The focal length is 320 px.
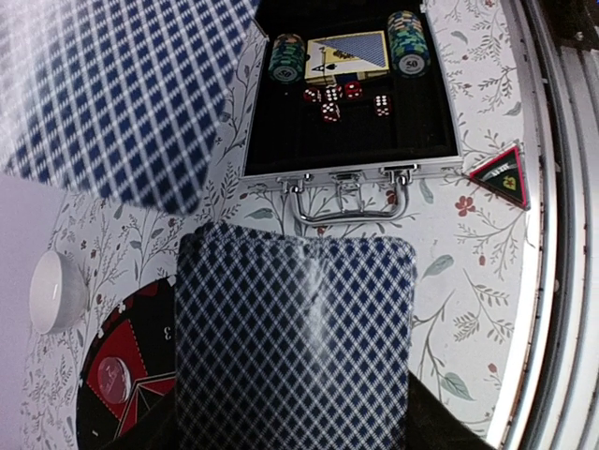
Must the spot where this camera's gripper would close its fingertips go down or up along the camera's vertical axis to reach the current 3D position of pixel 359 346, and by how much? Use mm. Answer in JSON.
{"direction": "up", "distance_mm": 22}

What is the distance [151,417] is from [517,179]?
11.59 inches

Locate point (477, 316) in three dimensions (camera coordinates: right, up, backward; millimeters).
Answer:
(142, -75, -217)

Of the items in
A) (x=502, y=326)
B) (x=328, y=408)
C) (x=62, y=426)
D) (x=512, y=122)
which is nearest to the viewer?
(x=328, y=408)

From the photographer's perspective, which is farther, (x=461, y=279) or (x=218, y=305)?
(x=461, y=279)

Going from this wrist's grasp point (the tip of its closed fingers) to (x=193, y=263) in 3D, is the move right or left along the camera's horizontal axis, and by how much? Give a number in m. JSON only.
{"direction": "left", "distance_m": 0.026}

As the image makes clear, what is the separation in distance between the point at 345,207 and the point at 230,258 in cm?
22.1

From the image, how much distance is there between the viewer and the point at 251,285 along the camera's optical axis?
7.5cm

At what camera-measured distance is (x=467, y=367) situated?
207 mm

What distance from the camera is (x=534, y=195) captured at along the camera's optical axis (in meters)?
0.234

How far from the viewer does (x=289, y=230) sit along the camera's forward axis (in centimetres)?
30.2

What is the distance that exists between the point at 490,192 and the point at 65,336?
1.928 feet

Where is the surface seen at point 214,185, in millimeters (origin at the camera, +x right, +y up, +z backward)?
(-95, 41, -357)

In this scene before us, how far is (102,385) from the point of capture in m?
0.318

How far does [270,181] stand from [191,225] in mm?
115

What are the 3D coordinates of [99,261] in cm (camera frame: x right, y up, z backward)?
(-28.7, -5.8, -40.1)

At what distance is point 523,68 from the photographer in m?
0.264

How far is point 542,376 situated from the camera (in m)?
0.185

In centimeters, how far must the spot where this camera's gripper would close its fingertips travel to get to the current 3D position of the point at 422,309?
17.5

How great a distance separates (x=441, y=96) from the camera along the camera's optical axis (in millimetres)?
259

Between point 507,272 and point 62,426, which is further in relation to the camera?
point 62,426

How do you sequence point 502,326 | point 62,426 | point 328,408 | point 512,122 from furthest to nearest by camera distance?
1. point 62,426
2. point 512,122
3. point 502,326
4. point 328,408

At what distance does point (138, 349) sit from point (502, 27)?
0.583 metres

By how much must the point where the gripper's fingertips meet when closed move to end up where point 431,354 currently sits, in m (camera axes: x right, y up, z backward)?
(0.105, -0.053, -0.127)

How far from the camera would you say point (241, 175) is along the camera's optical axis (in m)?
0.303

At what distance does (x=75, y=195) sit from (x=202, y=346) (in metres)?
0.570

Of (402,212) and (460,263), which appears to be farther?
(402,212)
